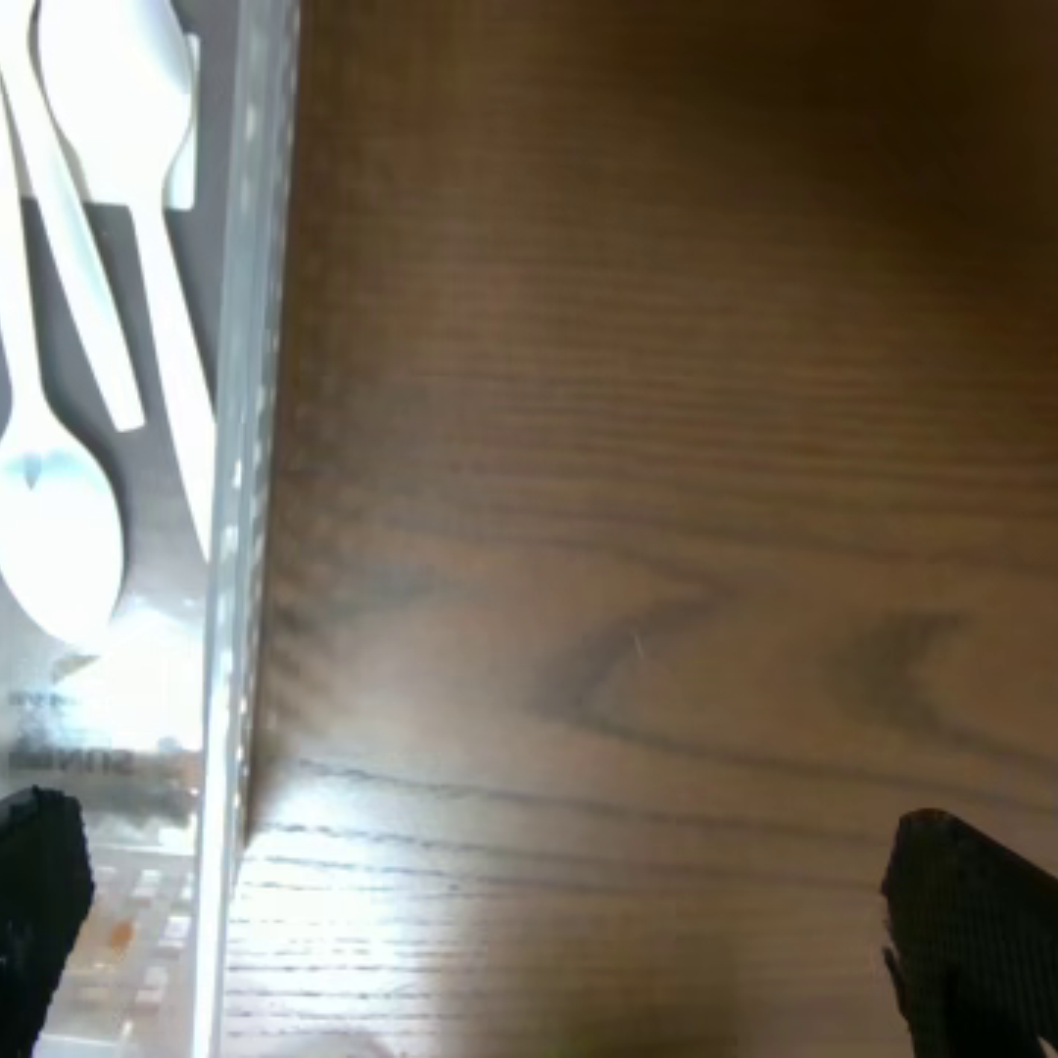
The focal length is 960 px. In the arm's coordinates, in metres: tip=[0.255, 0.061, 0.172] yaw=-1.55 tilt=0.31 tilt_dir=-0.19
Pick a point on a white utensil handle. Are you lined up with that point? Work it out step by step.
White utensil handle: pixel (177, 351)
Where the gripper would land: (440, 561)
Gap right in the picture: about -0.072 m
Gap up in the picture: about 0.061 m
Picture right, in the arm's axes = (cos(yaw), sin(yaw)) = (cos(-1.55), sin(-1.55)) = (0.021, -1.000)
Picture up, in the arm's axes = (-sin(yaw), cos(yaw)) = (1.000, 0.021)
Move = gap right * picture right + gap up * picture up = -0.072 * (0.021, -1.000) + 0.061 * (1.000, 0.021) = (0.059, 0.073) m
New position = tip + move = (0.255, 0.061) + (0.059, 0.073) = (0.314, 0.134) m
Length of the move = sqrt(0.059^2 + 0.073^2) = 0.094 m
Lined up (within 0.02 m)? 0.094 >= 0.02, so no
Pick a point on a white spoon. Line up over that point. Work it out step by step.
White spoon: pixel (113, 45)
Where the gripper would land: (440, 561)
Gap right in the picture: about -0.084 m
Gap up in the picture: about 0.138 m
Picture right, in the arm's axes = (cos(yaw), sin(yaw)) = (cos(-1.55), sin(-1.55)) = (0.021, -1.000)
Picture up, in the arm's axes = (-sin(yaw), cos(yaw)) = (1.000, 0.021)
Move = gap right * picture right + gap up * picture up = -0.084 * (0.021, -1.000) + 0.138 * (1.000, 0.021) = (0.136, 0.087) m
New position = tip + move = (0.255, 0.061) + (0.136, 0.087) = (0.391, 0.148) m
Length of the move = sqrt(0.136^2 + 0.087^2) = 0.161 m
Lined up before moving (within 0.02 m)? 0.161 >= 0.02, so no
